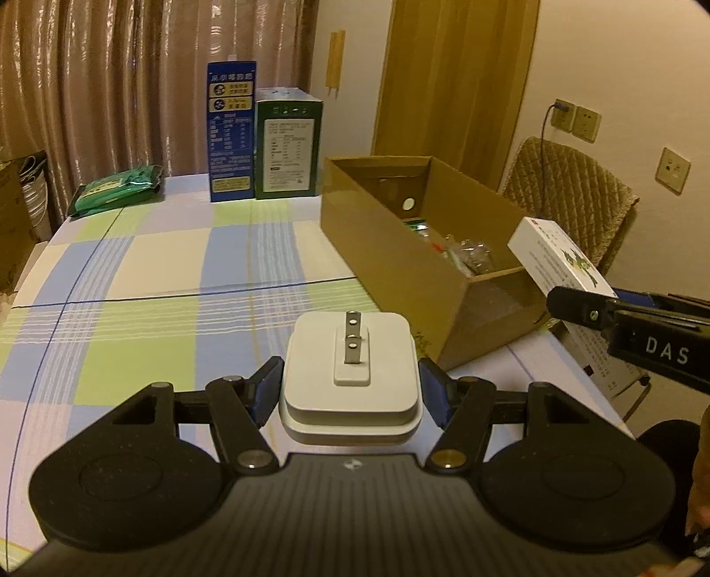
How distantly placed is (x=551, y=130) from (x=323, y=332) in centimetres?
94.7

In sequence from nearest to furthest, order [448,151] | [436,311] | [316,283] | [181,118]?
[436,311]
[316,283]
[448,151]
[181,118]

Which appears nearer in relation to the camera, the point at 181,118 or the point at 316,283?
the point at 316,283

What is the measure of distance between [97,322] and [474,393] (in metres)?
0.400

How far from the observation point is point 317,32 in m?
0.962

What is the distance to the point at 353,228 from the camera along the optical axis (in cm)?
40.3

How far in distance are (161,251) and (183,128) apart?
3.521 ft

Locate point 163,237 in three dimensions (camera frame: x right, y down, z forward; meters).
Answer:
(-0.303, -0.075, 0.455)

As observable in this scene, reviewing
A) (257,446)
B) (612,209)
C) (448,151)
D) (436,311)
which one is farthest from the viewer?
(448,151)

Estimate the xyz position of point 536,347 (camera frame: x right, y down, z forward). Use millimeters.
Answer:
(234, 81, 371)

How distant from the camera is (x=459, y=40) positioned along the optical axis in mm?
671

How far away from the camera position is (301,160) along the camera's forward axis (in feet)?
1.878

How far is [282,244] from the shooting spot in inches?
19.02

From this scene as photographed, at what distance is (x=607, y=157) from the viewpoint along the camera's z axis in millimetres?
598

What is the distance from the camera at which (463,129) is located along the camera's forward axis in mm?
852

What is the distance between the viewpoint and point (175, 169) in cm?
125.0

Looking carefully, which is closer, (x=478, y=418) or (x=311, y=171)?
(x=478, y=418)

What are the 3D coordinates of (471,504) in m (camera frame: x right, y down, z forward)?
(0.021, 0.039, 0.046)

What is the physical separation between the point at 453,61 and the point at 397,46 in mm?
176

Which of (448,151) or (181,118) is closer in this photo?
(448,151)

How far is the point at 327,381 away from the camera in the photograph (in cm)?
11.8

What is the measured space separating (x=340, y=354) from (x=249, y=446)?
67 millimetres

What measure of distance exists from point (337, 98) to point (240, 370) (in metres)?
0.881
